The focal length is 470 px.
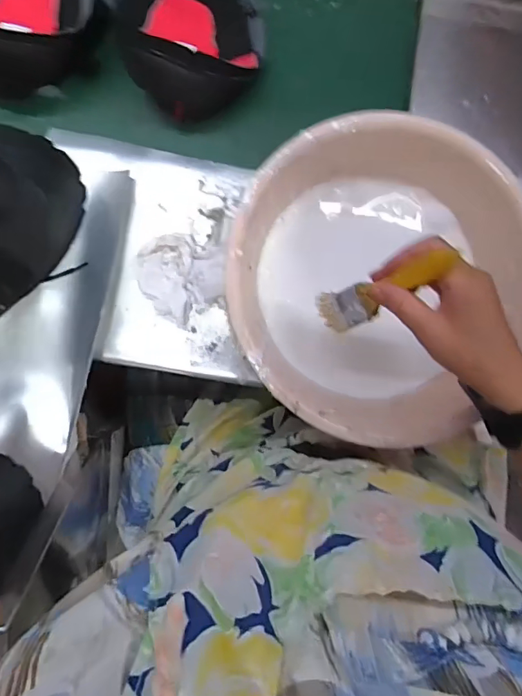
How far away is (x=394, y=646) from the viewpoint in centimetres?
25.4

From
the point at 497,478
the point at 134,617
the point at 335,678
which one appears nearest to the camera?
the point at 335,678

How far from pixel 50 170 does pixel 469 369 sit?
48.8cm

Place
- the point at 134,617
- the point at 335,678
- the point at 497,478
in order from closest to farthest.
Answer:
the point at 335,678 < the point at 134,617 < the point at 497,478

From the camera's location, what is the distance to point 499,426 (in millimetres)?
374

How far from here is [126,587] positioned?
28.4cm

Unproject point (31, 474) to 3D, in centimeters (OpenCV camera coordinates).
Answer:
(-23.7, 12.5, 52.1)

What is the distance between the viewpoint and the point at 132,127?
0.574 metres

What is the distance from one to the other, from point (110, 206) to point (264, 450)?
31.6cm

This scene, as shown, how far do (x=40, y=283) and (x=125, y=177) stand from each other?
155 millimetres

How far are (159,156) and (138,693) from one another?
501 millimetres

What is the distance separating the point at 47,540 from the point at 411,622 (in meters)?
0.296

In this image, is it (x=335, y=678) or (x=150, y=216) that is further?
(x=150, y=216)

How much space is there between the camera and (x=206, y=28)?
1.788 ft

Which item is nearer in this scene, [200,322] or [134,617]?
[134,617]

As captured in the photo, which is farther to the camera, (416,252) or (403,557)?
(416,252)

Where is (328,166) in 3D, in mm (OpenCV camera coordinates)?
(72, -193, 471)

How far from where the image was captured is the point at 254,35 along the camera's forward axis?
1.769ft

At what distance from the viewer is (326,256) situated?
0.539 m

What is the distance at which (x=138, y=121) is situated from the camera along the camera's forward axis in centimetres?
57.0

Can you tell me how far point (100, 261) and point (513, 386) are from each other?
425mm

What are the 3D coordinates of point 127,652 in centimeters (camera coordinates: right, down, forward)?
(-6.2, 14.1, 25.0)

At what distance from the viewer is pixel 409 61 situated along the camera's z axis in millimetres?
570
